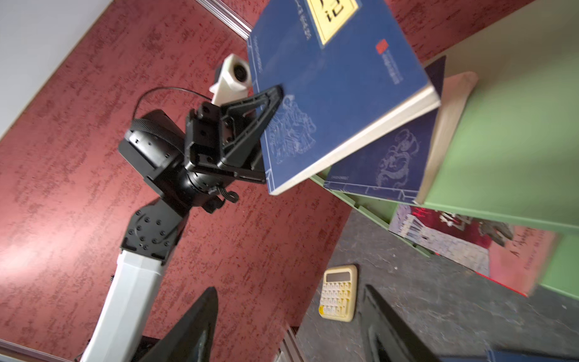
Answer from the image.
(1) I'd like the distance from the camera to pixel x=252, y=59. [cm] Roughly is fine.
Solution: It's 23 cm away.
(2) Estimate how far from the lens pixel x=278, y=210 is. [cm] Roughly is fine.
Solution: The camera is 73 cm from pixel x=278, y=210.
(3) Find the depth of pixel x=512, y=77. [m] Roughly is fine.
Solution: 0.18 m.
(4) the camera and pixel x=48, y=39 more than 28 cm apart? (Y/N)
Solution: Y
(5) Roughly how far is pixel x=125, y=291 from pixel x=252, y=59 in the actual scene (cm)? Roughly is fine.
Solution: roughly 31 cm
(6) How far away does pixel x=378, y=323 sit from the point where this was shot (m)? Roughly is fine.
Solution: Its depth is about 0.08 m.
